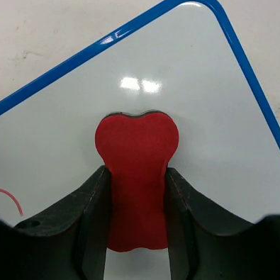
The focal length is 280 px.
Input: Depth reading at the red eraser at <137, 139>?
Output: 127 mm
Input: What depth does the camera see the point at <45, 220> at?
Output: 77 mm
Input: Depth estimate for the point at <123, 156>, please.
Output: 129 mm
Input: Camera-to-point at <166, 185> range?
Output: 110 mm
